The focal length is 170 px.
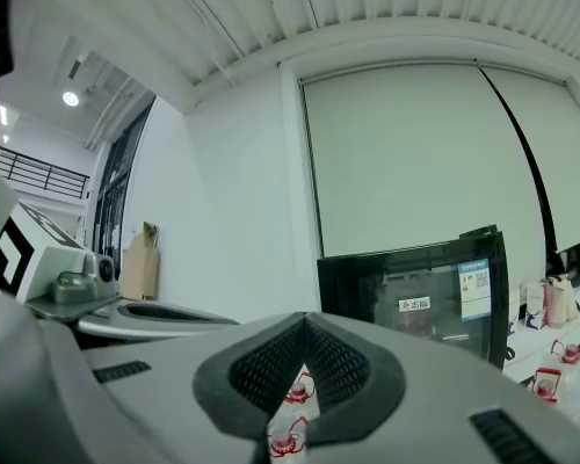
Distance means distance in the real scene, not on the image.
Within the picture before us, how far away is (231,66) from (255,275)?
1.829m

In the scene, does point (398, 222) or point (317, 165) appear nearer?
point (398, 222)

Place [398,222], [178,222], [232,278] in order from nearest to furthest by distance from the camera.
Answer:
[398,222], [232,278], [178,222]

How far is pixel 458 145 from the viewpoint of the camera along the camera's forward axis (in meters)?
0.814

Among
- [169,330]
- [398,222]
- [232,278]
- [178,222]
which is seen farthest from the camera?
[178,222]

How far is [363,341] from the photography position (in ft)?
0.225

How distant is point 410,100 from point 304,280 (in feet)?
4.948

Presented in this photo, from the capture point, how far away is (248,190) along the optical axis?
44.33 inches

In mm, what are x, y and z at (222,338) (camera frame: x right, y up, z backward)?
(-32, -49, -73)

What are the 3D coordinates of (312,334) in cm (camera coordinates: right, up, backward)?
(1.3, -6.2, -9.7)

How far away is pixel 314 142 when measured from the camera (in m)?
1.179

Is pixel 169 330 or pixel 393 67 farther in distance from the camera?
pixel 393 67

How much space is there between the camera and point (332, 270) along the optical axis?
361mm

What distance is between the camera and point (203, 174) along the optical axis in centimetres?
131.8

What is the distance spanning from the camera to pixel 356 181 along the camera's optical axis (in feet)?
3.433

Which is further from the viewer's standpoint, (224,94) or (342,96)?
(224,94)

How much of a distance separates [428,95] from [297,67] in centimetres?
112.5

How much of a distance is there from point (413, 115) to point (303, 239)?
1.209m

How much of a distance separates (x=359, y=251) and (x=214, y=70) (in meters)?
2.164

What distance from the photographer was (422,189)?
89.7 centimetres

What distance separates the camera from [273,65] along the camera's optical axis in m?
1.202

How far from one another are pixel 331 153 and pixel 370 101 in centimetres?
56.6

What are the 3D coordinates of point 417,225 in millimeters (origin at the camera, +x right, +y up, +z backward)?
(756, 30, -894)
